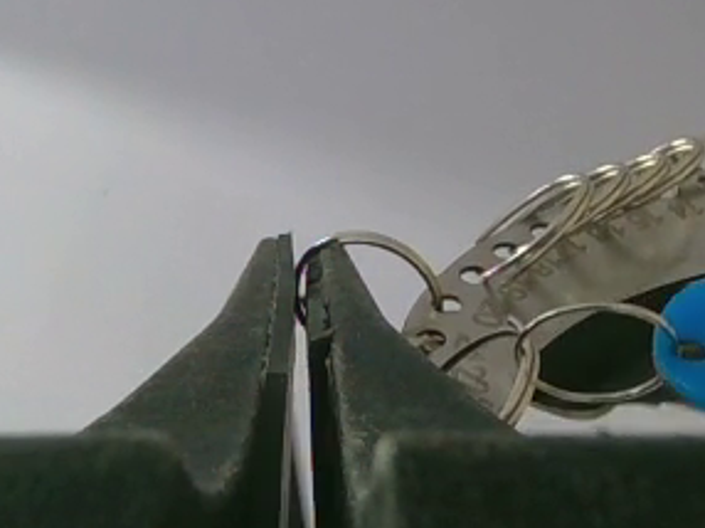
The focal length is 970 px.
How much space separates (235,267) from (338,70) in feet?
0.672

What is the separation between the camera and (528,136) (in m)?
0.852

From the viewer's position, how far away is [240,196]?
0.855m

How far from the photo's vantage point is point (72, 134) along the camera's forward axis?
878 mm

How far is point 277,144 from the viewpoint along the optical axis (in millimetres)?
865

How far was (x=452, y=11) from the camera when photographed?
887 millimetres

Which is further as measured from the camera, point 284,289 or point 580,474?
point 284,289

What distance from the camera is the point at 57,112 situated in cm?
88.5

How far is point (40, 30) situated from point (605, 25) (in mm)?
532

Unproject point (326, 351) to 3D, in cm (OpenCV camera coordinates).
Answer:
(-0.3, 0.9, 10.3)

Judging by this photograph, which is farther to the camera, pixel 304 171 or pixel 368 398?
pixel 304 171

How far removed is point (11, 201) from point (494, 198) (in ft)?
1.420

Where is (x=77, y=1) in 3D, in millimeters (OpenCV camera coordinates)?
(-267, -255, 912)

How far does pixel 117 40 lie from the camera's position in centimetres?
90.0

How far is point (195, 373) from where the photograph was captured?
0.096m

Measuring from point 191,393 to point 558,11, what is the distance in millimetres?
850

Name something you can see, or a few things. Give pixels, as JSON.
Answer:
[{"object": "small wire ring", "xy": [366, 257]}, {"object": "keyring", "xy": [634, 183]}]
